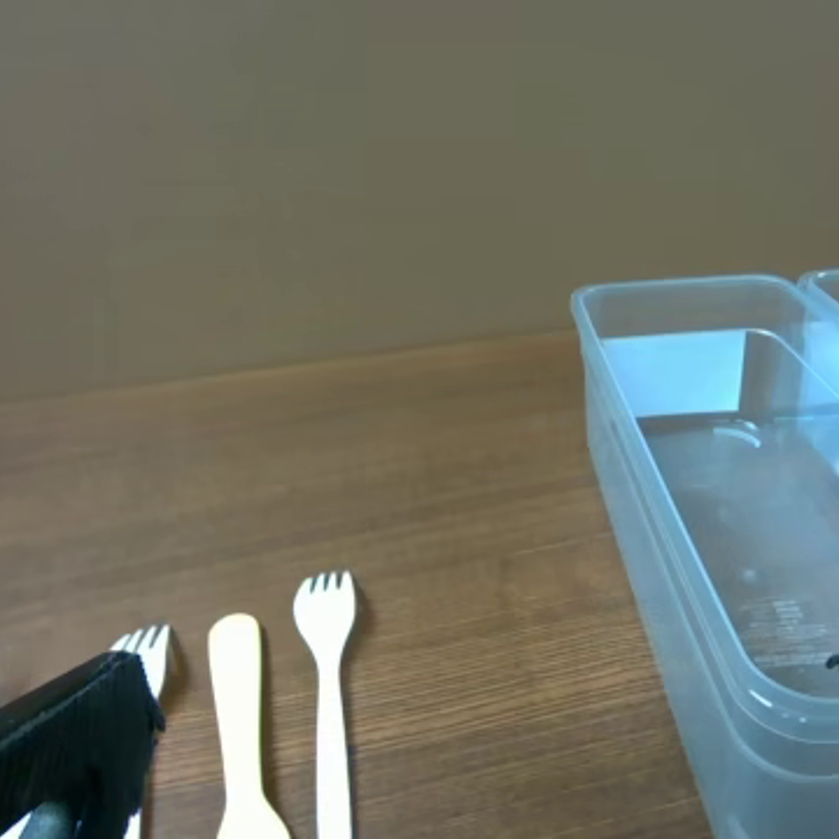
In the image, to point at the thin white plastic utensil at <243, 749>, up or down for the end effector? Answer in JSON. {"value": "down"}
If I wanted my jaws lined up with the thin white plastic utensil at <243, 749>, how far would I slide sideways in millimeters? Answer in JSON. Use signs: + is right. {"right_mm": -105}
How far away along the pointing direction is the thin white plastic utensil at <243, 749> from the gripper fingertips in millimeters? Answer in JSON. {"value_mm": 136}
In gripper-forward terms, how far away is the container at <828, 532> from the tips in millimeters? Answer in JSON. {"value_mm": 258}
